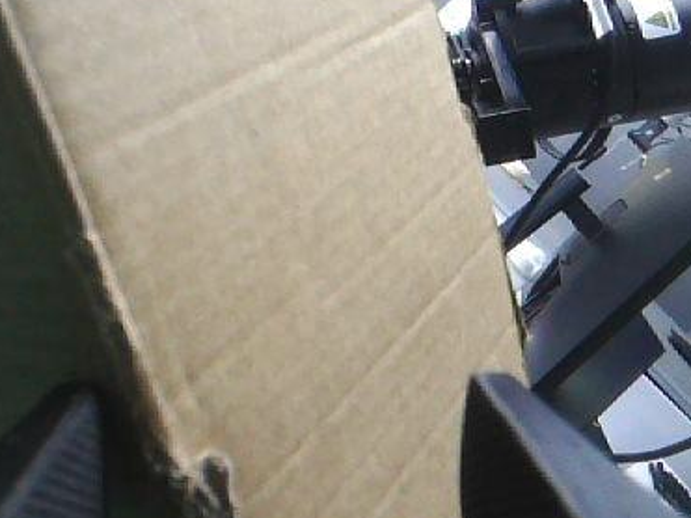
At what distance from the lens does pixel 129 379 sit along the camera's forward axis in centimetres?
11.2

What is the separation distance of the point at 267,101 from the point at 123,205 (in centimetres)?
3.4

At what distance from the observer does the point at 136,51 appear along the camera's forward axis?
0.114 meters

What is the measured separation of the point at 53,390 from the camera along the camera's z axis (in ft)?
0.390

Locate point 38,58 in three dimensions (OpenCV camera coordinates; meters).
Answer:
(-0.035, -0.023, 0.101)

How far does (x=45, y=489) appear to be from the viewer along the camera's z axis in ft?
0.300

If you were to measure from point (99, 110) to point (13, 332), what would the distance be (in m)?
0.032

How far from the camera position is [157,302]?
11.5 centimetres

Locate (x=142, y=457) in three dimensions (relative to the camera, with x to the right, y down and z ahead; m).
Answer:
(-0.025, 0.025, 0.116)

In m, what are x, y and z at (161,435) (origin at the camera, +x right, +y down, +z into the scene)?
(-0.023, 0.022, 0.115)

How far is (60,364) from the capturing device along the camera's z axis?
11.6 centimetres

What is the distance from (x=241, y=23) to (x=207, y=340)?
0.152 ft

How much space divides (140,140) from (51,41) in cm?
1.7

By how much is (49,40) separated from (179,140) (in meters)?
0.023

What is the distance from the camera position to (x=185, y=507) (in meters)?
0.118

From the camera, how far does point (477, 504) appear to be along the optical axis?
11.5 centimetres

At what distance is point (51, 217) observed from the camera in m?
0.106

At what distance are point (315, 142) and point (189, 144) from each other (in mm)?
30
